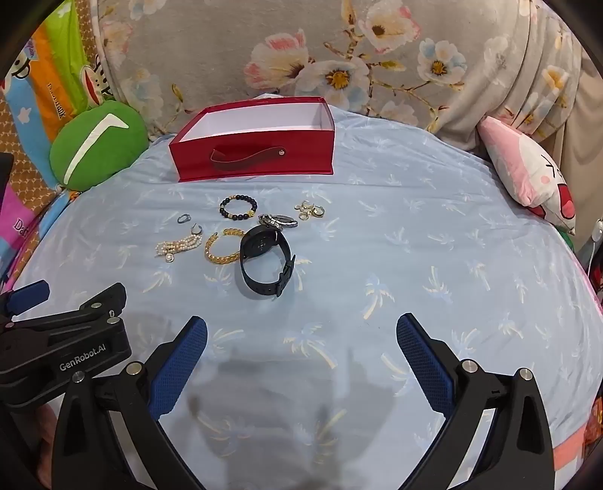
Input: So which is further, the point at <443, 366> or the point at <443, 308>?
Output: point at <443, 308>
Input: Could you tell me how far apart the point at <443, 308> and the point at <393, 71> really are, in millimetres?
Output: 633
Input: the camera and the point at <362, 362> less than 100 millimetres apart?
Output: No
Input: Is it the point at <273, 276> or the point at <393, 71> that's farther from the camera?
Output: point at <393, 71>
Input: What's the camera depth reading for the point at <193, 415>, in millimetres?
Output: 155
Input: How far from the camera would you say the point at <183, 408> is, in millimetres?
Output: 158
Input: Let me check the distance from the point at <362, 362> to the point at <273, 276>. Answer in millimetres.
Output: 136
